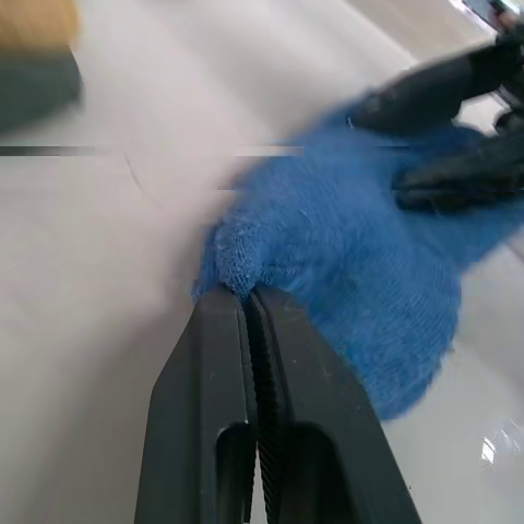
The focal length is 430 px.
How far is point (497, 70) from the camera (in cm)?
17.0
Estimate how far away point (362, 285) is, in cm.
11.6
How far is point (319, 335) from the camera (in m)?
0.073
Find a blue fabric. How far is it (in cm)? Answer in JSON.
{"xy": [314, 228], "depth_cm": 11.7}
